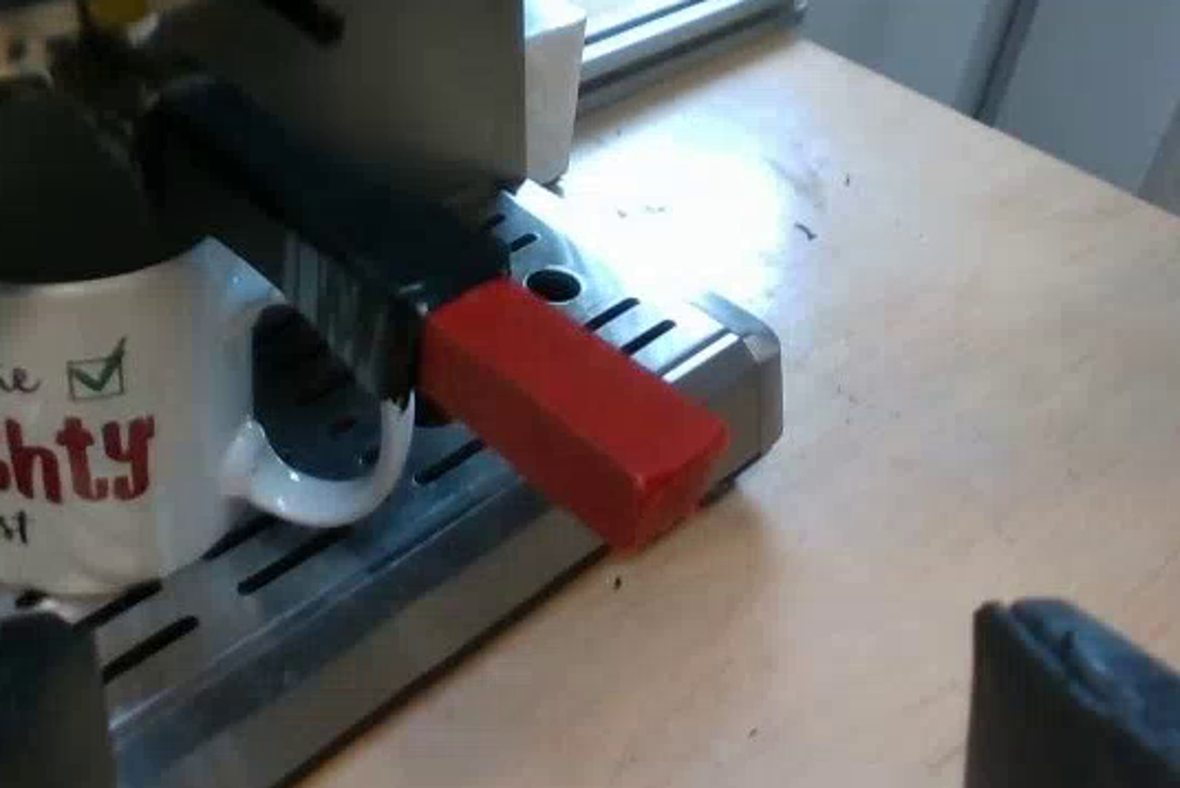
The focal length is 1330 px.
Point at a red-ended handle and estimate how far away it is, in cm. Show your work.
Position in the image: (596, 431)
Edge pixels: (427, 323), (695, 501)
Span in pixels = sqrt((695 - 427)^2 + (501 - 323)^2) = 322 px
True span: about 4.8 cm
Depth = focal length * true span / span in pixels = 1330 * 4.8 / 322 = 19.8 cm
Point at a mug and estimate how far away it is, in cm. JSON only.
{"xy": [71, 341], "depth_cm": 27.7}
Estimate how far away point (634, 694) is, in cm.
39.2
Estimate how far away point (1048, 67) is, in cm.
133.1
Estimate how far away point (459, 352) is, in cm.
20.1
